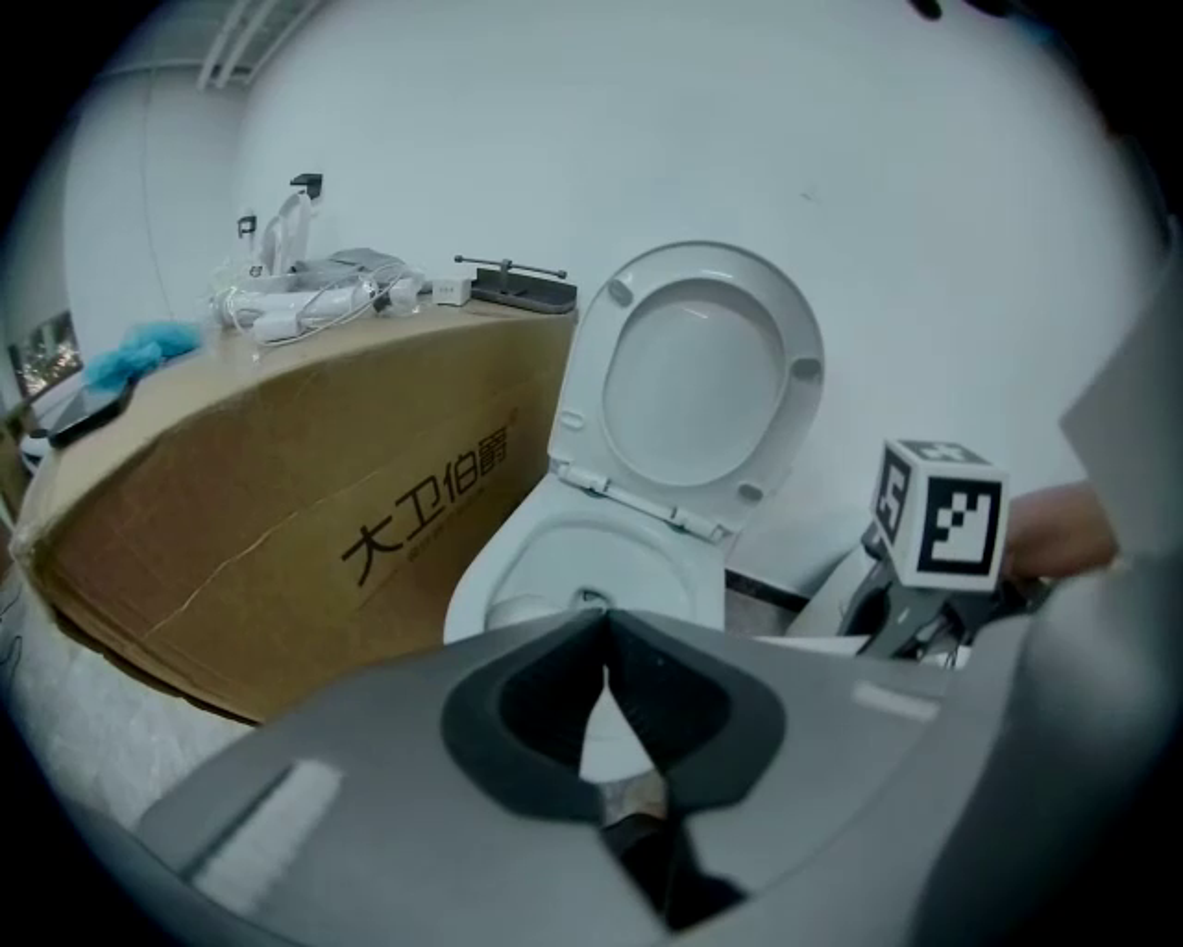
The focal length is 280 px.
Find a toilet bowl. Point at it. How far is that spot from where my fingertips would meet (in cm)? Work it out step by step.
Where the fingertips would meet: at (616, 600), depth ≈ 11.0 cm
Toilet bowl: at (695, 367), depth ≈ 36.6 cm
Ahead = object depth - fingertip depth = 36.6 - 11.0 = 25.6 cm
Right of the fingertips ≈ 12.9 cm
Down from the fingertips ≈ -20.1 cm
Total distance = sqrt(ahead^2 + right^2 + down^2) = sqrt(25.6^2 + 12.9^2 + (-20.1)^2) = 35.0 cm
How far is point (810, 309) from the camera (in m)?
0.280
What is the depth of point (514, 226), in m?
0.520
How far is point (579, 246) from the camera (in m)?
0.515
